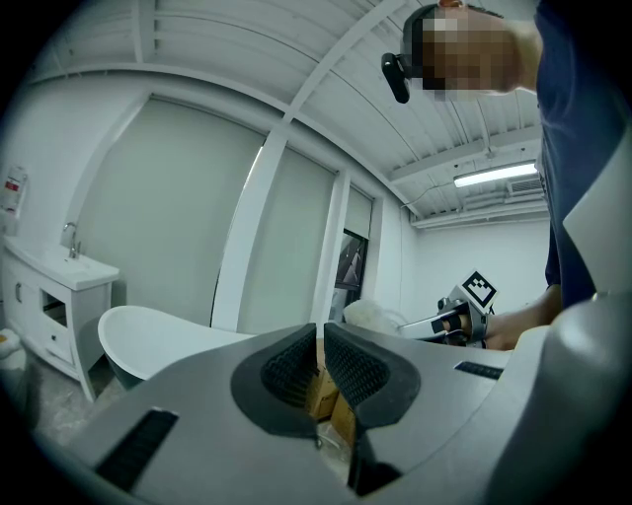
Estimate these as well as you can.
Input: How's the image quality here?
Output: Fisheye distortion, dark corners, slightly soft, cool tint
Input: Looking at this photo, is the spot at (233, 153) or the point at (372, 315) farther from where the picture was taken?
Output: the spot at (233, 153)
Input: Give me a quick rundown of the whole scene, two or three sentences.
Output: A fisheye view looks out over a grey gripper with two black textured jaws in a white room with exposed ceiling beams. There's a white vanity with a faucet on the left and a white tub-like basin beside it. On the right, a person in a dark blue top with a pixelated face and a head-mounted device has an arm near another device with a black and white square marker.
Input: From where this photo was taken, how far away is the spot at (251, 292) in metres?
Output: 1.26 m
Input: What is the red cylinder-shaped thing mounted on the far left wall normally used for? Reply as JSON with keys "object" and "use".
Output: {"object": "fire extinguisher", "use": "putting out small fires"}
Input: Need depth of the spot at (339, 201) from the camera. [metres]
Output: 1.69 m
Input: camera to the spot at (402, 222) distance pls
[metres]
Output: 2.49 m
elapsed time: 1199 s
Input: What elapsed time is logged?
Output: The logged elapsed time is 1199 s.
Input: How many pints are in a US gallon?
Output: There are 8 pints in a US gallon.
